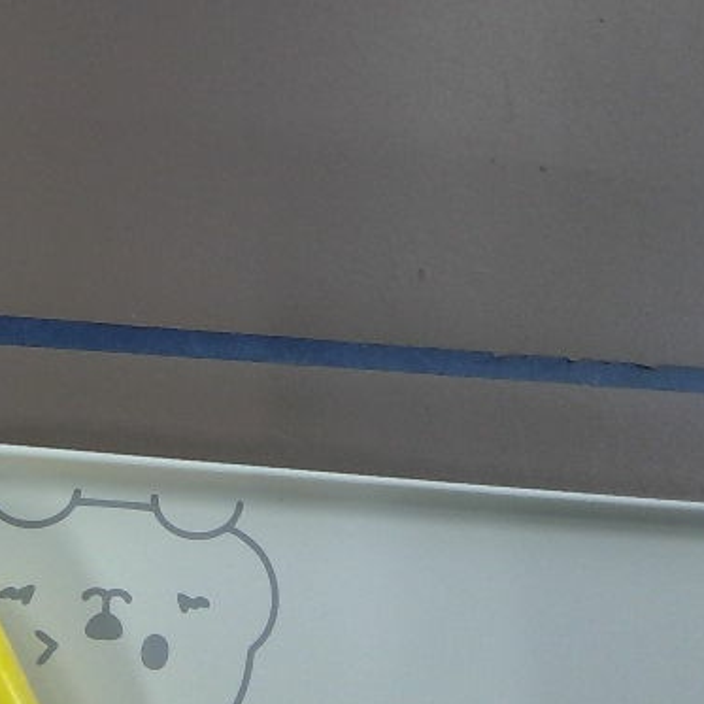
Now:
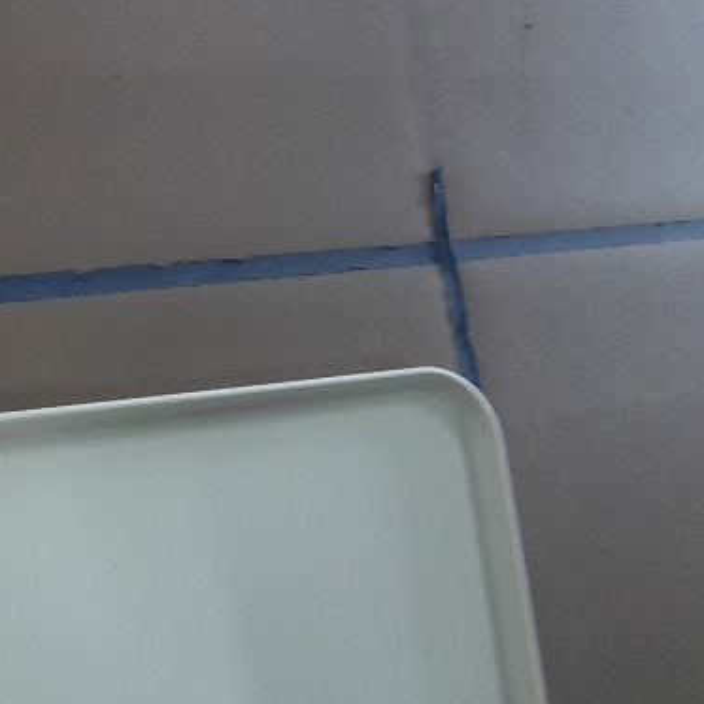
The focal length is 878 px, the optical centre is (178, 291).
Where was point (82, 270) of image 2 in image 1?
[499, 354]
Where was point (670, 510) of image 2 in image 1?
out of view
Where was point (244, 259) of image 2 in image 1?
[655, 367]
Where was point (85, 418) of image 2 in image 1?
[497, 498]
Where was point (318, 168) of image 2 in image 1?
out of view
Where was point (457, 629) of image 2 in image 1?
out of view
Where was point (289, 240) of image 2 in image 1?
[701, 355]
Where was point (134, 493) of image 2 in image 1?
[535, 582]
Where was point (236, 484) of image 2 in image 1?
[635, 594]
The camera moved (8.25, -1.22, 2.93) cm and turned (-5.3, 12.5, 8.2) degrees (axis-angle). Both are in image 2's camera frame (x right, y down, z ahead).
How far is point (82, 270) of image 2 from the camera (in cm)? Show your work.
Match in image 1: (499, 354)
Lens distortion: small
Without the rotation = (499, 354) rotated by (5.3, -12.5, -8.2) degrees = (295, 241)
Disparity in x = 295 - 82 = 213 px
Pixels from centre = 295 - 178 = 117 px
Depth = (focal length × move right - pixels from centre × move ahead) / disparity = (878 × 8.25 - 117 × 2.93) / 213 = (7243.5 - 342.81) / 213 = 6900.69 / 213 = 32.4 cm
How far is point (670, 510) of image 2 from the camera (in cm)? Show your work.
Match in image 1: out of view, so can't triangulate
Estimated depth ≈ 40.5 cm
